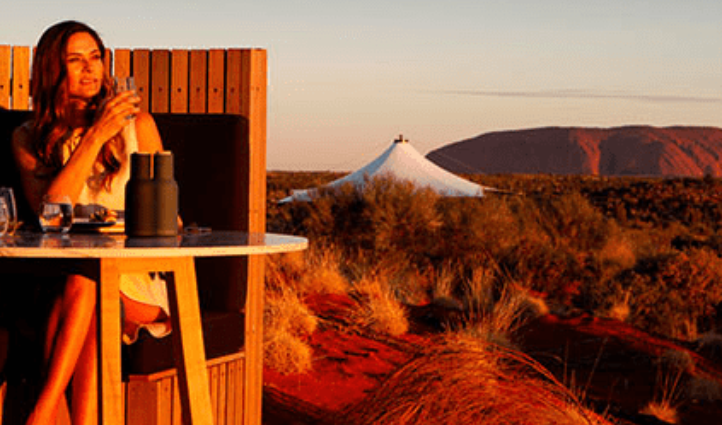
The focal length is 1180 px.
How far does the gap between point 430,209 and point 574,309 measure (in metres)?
4.52

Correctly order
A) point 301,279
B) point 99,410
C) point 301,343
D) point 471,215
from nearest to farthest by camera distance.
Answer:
point 99,410
point 301,343
point 301,279
point 471,215

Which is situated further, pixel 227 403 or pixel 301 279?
pixel 301 279

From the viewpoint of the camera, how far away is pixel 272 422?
287 inches

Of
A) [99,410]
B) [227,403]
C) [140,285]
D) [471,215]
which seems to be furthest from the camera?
[471,215]

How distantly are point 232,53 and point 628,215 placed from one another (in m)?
28.8

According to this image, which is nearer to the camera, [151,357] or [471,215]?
[151,357]

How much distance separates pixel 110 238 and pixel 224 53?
191cm

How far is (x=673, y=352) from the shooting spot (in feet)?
33.6

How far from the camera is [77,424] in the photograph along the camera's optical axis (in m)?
3.62

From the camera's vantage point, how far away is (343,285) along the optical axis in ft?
40.2

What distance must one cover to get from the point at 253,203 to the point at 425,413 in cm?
132

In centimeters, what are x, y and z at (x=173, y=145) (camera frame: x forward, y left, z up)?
(489, 79, 28)

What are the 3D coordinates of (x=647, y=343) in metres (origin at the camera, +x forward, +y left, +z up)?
(11.12, -2.65, -1.21)

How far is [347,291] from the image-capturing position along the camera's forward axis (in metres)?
12.1

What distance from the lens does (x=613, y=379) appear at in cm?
974

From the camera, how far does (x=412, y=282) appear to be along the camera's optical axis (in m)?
13.2

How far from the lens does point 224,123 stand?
483cm

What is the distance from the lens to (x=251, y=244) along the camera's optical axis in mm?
3249

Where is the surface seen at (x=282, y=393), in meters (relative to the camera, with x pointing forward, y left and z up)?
(7.89, 0.53, -1.21)

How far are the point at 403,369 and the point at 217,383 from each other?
1.20 metres

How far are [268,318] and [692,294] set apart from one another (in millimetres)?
5619

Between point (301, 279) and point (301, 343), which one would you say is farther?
point (301, 279)
